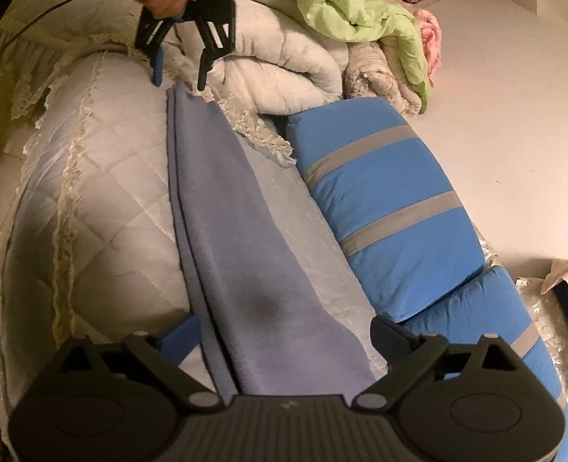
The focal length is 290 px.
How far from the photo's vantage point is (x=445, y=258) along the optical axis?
0.547 m

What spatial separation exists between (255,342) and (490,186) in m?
1.031

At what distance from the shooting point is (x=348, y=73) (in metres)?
0.733

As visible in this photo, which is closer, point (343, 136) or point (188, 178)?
point (188, 178)

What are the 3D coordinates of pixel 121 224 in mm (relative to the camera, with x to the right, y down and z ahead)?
(-101, -5, 158)

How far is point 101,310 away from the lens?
4.60 inches

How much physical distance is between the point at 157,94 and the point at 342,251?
47.9 cm

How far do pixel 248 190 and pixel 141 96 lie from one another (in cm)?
17.5

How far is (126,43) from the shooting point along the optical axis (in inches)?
13.14

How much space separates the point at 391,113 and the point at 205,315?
2.424 ft

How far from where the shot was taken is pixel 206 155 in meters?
0.264

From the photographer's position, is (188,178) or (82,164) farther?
(188,178)

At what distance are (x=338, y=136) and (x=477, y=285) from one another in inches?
18.94

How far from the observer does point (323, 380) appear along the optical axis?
0.596ft

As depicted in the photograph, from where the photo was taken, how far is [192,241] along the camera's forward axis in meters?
0.185

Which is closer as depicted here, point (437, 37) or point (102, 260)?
point (102, 260)

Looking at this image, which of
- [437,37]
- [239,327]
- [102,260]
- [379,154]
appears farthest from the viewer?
[437,37]

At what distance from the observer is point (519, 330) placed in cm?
42.8

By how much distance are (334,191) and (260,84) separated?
12.03 inches

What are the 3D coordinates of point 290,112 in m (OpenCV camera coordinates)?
(0.016, -0.307, 0.695)

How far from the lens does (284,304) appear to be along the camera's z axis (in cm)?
20.8

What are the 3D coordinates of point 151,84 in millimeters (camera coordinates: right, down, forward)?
(-176, -200, 318)

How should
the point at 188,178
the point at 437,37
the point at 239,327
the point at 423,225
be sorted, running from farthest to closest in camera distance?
1. the point at 437,37
2. the point at 423,225
3. the point at 188,178
4. the point at 239,327
